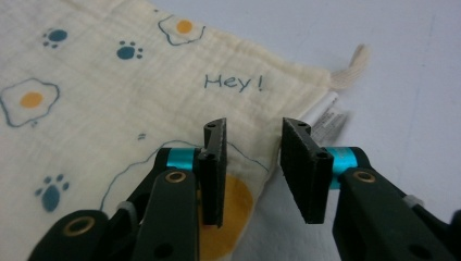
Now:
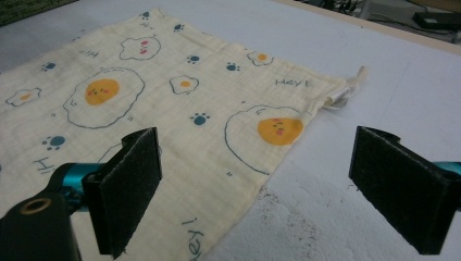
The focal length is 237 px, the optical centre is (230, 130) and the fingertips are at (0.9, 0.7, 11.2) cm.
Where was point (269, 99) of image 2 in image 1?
[189, 125]
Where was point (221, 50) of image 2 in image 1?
[110, 15]
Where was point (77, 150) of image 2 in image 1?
out of view
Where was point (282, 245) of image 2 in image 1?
out of view
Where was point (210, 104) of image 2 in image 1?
[74, 150]
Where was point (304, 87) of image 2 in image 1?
[255, 93]
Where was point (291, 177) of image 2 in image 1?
out of view
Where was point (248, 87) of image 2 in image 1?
[153, 97]
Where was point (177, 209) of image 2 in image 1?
out of view
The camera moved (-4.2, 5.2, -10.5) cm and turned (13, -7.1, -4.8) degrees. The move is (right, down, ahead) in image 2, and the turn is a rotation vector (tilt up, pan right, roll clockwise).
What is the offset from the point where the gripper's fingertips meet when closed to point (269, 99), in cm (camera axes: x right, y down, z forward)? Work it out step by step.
In image 1: (189, 125)
Lens distortion: small
Without the rotation = (189, 125) rotated by (-13, 7.1, 4.8) degrees = (217, 177)
Disparity in y = 177 - 99 = 78 px
Pixels from centre = 177 - 130 = 47 px
Depth = (focal length * move down - pixels from centre * move ahead) / disparity = (237 * 5.2 - 47 * (-10.5)) / 78 = (1232.4 - (-493.5)) / 78 = 1725.9 / 78 = 22.1 cm
Right of the camera = (x - centre x) * depth / focal length = (269 - 230) * 22.1 / 237 = 3.6 cm
Down from the camera = (y - centre y) * depth / focal length = (99 - 130) * 22.1 / 237 = -2.9 cm
From the fingertips = (right, down, depth) - fingertips = (3.6, -2.9, 22.1) - (0.9, 0.7, 11.2) = (2.7, -3.6, 10.9) cm
Would closing now pinch that exact spot? no
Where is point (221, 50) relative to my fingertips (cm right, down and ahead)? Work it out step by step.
In image 1: (110, 15)
Lens distortion: small
Without the rotation = (110, 15) rotated by (-13, 7.1, 4.8) degrees = (159, 72)
Disparity in x = 159 - 221 = -62 px
Pixels from centre = 159 - 230 = -71 px
Depth = (focal length * move right - pixels from centre * move ahead) / disparity = (237 * (-4.2) - (-71) * (-10.5)) / (-62) = (-995.4 - 745.5) / (-62) = -1740.9 / (-62) = 28.1 cm
Right of the camera = (x - centre x) * depth / focal length = (221 - 230) * 28.1 / 237 = -1.1 cm
Down from the camera = (y - centre y) * depth / focal length = (50 - 130) * 28.1 / 237 = -9.5 cm
From the fingertips = (right, down, depth) - fingertips = (-1.1, -9.5, 28.1) - (0.9, 0.7, 11.2) = (-2.0, -10.2, 16.9) cm
Would closing now pinch that exact spot? no
